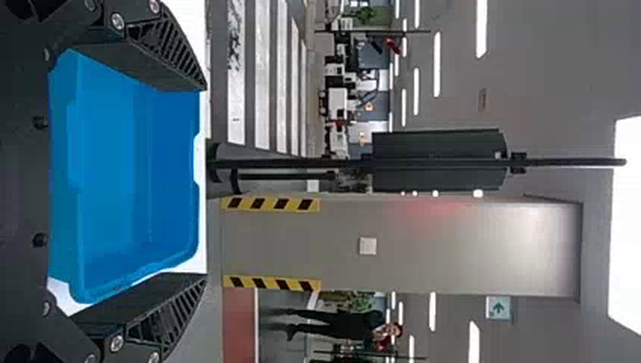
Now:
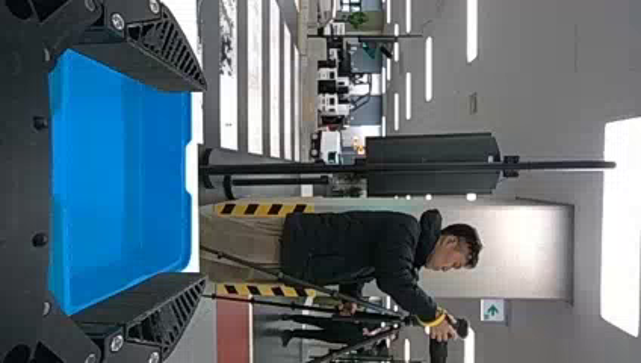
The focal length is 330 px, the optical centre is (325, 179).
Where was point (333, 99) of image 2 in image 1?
[340, 94]
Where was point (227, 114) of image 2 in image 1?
[235, 109]
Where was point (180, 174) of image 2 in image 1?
[188, 169]
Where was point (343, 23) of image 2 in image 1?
[351, 18]
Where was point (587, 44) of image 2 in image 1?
[599, 39]
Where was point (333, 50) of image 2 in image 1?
[340, 46]
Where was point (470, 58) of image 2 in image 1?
[480, 53]
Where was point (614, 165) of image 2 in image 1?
[624, 162]
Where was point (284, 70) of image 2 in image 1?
[292, 65]
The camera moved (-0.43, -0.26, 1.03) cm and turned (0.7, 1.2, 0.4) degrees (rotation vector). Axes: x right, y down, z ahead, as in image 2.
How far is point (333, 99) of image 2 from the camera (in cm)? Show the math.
Match in image 1: (340, 94)
Lens distortion: small
Without the rotation = (340, 94) rotated by (-0.7, -1.2, -0.4) degrees = (332, 98)
Shift in x = 332 - 333 = -1 px, too small to triangulate
Estimated depth ≈ 864.9 cm
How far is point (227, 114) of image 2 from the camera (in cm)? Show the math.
Match in image 1: (235, 109)
Lens distortion: small
Without the rotation = (235, 109) rotated by (-0.7, -1.2, -0.4) degrees = (227, 113)
Shift in y = 113 - 114 = -1 px, too small to triangulate
Estimated depth ≈ 287.5 cm
